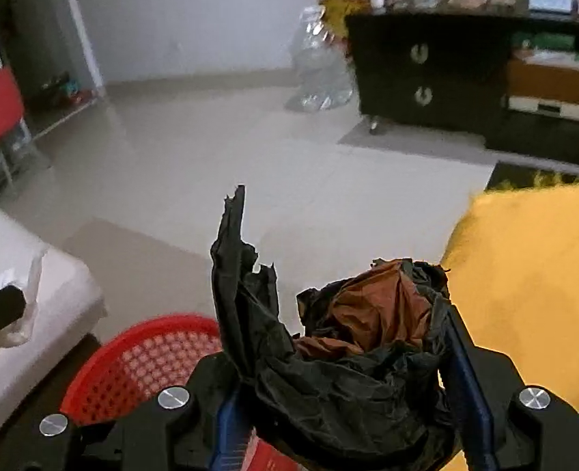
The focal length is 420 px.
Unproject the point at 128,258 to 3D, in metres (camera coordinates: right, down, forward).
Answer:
(-0.496, 0.074, 1.230)

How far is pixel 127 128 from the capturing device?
7.493ft

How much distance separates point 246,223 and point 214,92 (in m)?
1.392

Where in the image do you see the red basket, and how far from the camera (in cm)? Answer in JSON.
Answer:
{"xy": [140, 354], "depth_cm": 38.1}

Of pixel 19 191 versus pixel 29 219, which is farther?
pixel 19 191

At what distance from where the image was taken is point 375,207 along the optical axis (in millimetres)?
1102

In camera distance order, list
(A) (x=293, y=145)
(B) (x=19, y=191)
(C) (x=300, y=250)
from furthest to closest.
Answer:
1. (B) (x=19, y=191)
2. (A) (x=293, y=145)
3. (C) (x=300, y=250)

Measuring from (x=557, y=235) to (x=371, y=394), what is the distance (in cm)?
34.9

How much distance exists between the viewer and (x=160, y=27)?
2412mm

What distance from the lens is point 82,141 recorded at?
2.392 m

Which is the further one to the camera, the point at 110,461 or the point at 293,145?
the point at 293,145

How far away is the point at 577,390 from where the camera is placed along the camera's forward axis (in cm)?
22.9

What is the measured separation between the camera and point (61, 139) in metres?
2.651

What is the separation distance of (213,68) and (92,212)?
4.091 feet

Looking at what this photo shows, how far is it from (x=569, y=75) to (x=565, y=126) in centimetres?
15.3

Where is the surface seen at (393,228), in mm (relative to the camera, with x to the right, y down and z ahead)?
(256, -16, 1021)

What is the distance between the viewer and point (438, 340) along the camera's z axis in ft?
0.317

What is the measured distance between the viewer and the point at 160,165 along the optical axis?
1.724m
